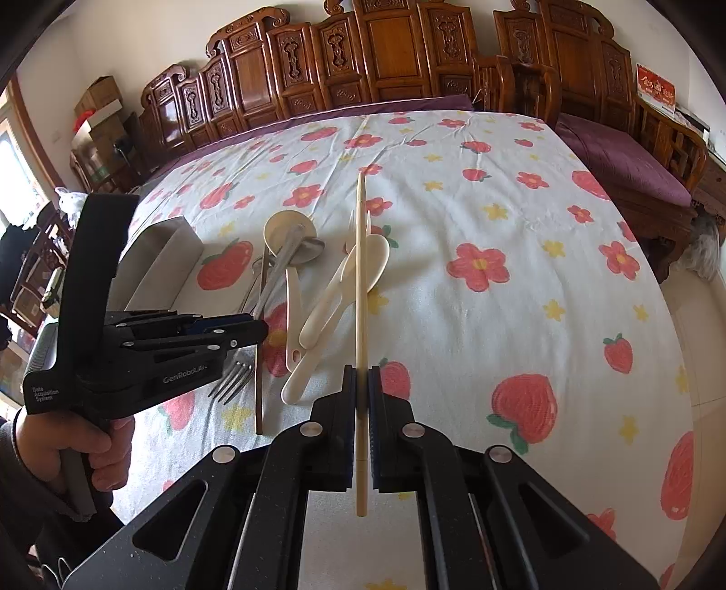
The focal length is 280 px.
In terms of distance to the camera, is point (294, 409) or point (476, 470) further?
point (294, 409)

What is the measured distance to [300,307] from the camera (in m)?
0.216

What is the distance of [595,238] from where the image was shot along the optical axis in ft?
0.705

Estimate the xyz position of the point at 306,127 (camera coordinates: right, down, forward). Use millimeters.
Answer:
(-130, -423, 556)

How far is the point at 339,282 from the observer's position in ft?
0.752

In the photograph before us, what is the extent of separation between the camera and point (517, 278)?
20.9 centimetres

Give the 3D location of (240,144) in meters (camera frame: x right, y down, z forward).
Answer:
(-0.331, -0.442, 0.619)

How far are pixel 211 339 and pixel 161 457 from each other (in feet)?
0.486

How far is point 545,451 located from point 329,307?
0.188 metres

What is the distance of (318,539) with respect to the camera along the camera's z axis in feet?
0.419

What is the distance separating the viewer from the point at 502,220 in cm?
25.2

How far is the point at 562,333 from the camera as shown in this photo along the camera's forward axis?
0.172 metres

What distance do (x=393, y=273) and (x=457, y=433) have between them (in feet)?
0.456

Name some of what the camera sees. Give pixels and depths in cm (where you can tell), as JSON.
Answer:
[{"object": "tiled floor", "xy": [698, 318]}, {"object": "cream chopstick", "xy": [361, 295]}, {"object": "carved wooden screen", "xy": [385, 59]}, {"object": "flowered tablecloth", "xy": [521, 218], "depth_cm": 25.0}]

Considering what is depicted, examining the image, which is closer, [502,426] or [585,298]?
[502,426]

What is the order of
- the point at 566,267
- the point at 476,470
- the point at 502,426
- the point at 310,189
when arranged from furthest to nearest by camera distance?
1. the point at 310,189
2. the point at 566,267
3. the point at 502,426
4. the point at 476,470

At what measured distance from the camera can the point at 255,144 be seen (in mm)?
574

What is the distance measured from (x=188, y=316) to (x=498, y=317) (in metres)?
0.239
